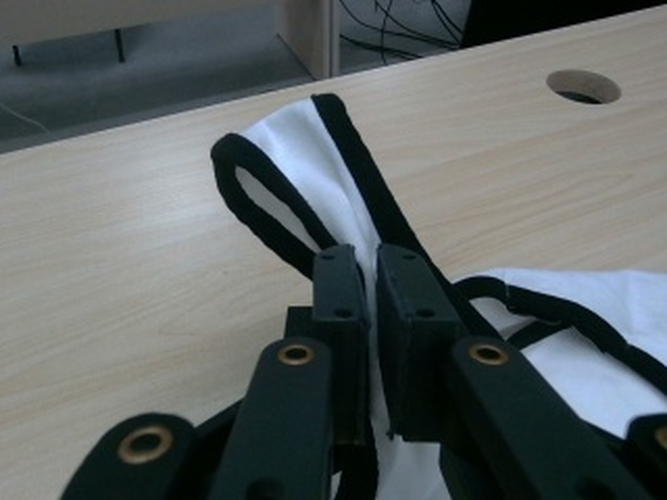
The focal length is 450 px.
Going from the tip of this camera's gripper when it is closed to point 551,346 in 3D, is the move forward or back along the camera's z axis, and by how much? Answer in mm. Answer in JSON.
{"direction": "forward", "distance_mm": 71}

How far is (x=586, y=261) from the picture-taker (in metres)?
0.218

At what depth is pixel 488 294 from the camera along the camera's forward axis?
19.8cm

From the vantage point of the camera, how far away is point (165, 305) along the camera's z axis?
19.9cm

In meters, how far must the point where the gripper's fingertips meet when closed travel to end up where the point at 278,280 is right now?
0.102

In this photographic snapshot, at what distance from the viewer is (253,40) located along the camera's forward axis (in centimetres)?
196.4

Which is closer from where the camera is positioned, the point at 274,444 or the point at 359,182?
the point at 274,444

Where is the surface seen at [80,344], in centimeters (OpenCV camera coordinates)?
(-10.5, 3.9, 18.6)

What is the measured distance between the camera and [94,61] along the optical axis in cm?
183.5

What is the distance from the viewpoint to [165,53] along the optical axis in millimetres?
1888

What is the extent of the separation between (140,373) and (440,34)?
192.0cm

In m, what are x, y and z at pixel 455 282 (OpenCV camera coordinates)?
(0.055, 0.015, 0.206)

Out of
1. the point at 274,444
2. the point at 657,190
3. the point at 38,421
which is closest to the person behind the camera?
the point at 274,444

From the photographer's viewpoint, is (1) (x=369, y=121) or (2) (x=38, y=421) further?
(1) (x=369, y=121)

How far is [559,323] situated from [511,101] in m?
0.189

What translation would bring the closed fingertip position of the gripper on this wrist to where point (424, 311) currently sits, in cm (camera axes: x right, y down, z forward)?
(0.8, 0.3, -3.4)

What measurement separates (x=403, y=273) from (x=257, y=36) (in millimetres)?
2159

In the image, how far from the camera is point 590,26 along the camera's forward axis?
406 millimetres

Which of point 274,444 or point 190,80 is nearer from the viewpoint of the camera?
point 274,444

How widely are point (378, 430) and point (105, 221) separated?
0.650 feet

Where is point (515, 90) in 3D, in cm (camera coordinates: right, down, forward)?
(13.2, -11.5, 32.8)

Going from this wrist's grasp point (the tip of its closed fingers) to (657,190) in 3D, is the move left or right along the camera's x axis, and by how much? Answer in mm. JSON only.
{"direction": "right", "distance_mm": 173}

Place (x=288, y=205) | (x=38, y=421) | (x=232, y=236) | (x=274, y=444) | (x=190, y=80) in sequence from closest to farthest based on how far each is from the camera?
(x=274, y=444)
(x=288, y=205)
(x=38, y=421)
(x=232, y=236)
(x=190, y=80)

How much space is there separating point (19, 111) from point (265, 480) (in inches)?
76.70

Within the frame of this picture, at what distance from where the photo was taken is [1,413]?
16.6 centimetres

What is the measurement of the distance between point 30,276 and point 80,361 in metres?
0.060

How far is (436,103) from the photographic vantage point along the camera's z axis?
316 mm
